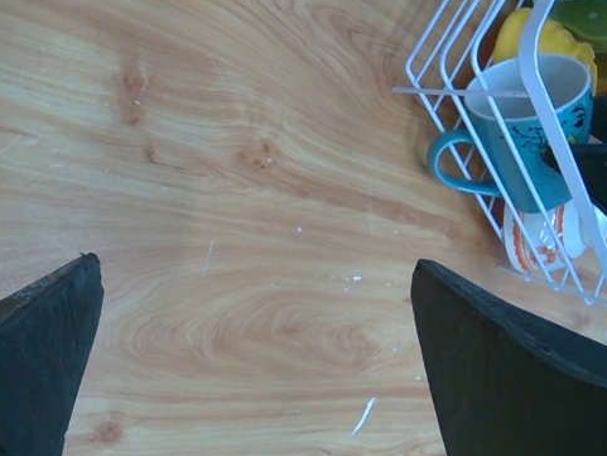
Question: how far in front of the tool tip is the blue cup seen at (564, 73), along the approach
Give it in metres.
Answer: About 0.225 metres.

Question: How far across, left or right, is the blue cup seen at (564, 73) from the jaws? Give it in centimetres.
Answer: 21.1 centimetres to the right.

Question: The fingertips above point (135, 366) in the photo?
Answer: Yes.

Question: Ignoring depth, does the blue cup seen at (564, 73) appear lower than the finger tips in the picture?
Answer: No.

